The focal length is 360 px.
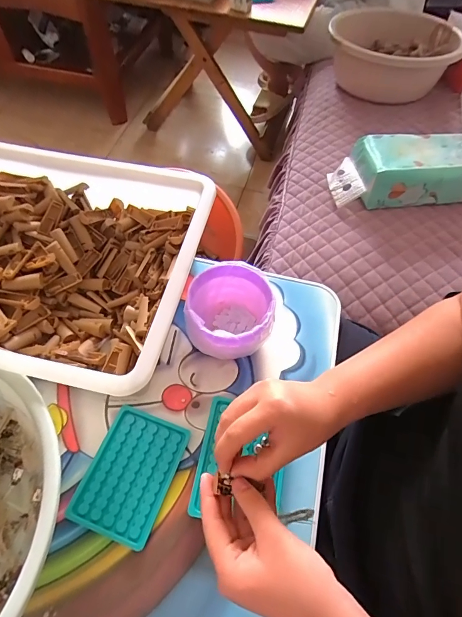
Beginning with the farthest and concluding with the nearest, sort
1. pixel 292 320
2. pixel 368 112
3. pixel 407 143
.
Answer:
pixel 368 112 → pixel 407 143 → pixel 292 320

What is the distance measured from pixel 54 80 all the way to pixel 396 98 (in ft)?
4.184

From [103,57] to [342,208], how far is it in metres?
1.183

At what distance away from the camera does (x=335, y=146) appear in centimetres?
88.0

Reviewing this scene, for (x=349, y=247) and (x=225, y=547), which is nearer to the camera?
(x=225, y=547)

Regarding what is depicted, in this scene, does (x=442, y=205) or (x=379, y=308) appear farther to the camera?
(x=442, y=205)

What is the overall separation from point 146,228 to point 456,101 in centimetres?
97.5

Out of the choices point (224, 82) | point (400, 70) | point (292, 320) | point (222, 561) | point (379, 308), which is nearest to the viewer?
point (222, 561)

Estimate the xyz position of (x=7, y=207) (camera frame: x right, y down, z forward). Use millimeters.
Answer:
(-316, -142, 510)

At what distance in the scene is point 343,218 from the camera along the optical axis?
74.8 cm

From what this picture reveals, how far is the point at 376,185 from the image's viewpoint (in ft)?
2.325

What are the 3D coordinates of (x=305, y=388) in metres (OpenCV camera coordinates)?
(0.069, 0.075, 0.337)

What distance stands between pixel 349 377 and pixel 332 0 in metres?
1.369

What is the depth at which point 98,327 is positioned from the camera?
1.597 ft

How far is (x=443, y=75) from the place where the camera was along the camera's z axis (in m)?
0.942

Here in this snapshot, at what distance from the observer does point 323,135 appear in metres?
0.906

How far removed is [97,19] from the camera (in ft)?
4.086

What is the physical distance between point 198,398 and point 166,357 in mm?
72

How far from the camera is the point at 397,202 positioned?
0.743 metres

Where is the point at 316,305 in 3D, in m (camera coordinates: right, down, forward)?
(0.131, -0.004, 0.551)

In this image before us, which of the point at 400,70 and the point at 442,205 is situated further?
the point at 400,70

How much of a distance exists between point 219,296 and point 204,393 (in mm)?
138

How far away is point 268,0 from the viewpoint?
3.576 feet
